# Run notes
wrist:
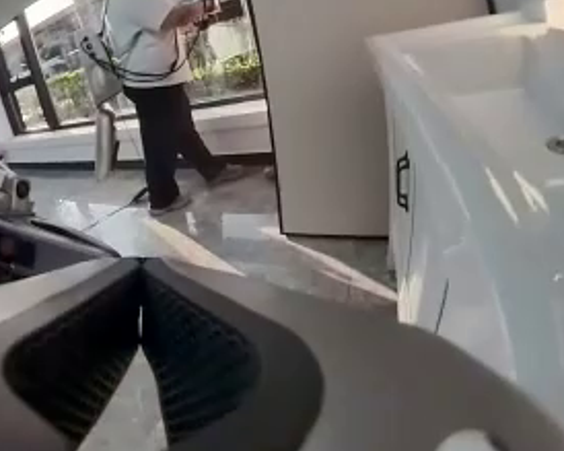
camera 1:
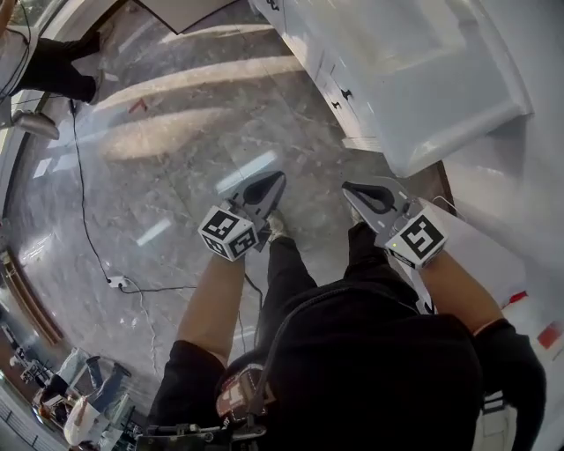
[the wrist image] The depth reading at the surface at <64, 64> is 2.37 m.
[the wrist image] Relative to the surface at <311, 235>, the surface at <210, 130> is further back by 0.63 m.
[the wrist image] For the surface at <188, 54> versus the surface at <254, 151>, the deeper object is the surface at <254, 151>.
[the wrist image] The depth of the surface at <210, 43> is 2.09 m.
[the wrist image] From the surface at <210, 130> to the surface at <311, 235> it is 1.14 m.
